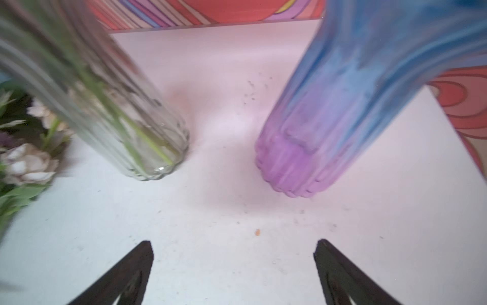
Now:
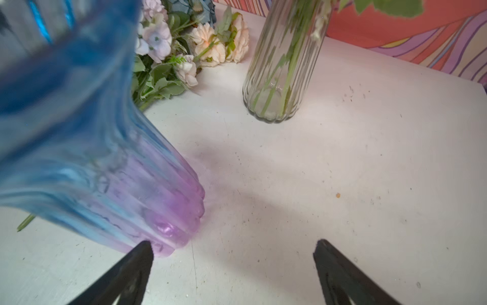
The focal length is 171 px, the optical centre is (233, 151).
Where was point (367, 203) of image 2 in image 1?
[291, 225]
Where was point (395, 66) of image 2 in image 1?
[294, 32]
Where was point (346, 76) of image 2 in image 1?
[243, 69]
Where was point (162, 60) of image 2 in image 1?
out of view
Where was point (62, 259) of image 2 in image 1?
out of view
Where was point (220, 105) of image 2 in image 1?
[100, 179]
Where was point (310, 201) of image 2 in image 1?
[228, 257]
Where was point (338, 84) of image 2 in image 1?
[236, 83]
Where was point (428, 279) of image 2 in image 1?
hidden
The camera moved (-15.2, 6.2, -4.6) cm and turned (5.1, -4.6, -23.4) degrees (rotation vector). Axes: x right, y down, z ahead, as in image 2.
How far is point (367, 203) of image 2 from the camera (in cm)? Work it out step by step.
In image 1: (291, 225)
Lens distortion: small, but non-square pixels can throw off triangulation
Depth by eye ≈ 24.9 cm
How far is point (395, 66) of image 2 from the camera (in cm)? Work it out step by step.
In image 1: (294, 32)
Lens distortion: small, but non-square pixels can throw off triangulation
Depth by eye ≈ 39.8 cm
